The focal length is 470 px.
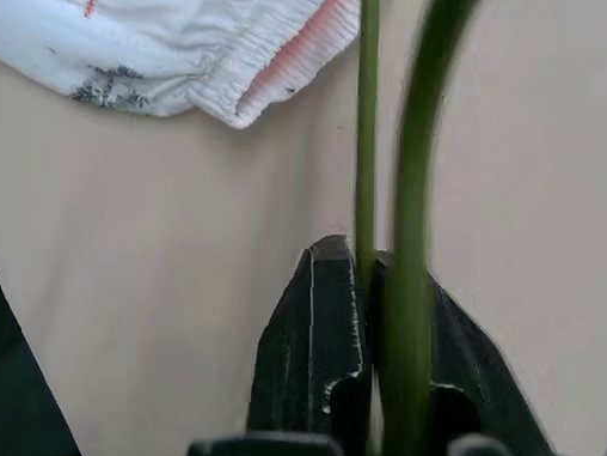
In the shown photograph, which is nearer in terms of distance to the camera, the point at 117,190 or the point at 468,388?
the point at 468,388

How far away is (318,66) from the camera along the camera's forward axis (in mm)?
175

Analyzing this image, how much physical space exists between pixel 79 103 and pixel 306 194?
3.52 inches

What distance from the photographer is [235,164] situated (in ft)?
0.603

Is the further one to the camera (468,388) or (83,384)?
(83,384)

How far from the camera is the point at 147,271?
0.178 metres

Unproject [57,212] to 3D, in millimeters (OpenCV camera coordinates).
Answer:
(-88, -6, 172)

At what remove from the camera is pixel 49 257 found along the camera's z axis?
172mm

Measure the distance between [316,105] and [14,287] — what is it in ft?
0.424

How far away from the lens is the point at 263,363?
6.5 cm

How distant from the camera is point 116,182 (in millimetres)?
176

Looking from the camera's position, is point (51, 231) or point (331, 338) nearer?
point (331, 338)

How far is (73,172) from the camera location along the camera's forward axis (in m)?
0.173

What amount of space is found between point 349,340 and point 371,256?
0.062 feet

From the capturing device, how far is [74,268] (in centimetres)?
17.3

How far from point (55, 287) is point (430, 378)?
153 mm

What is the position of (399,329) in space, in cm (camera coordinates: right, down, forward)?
(1.4, 1.4, 6.7)
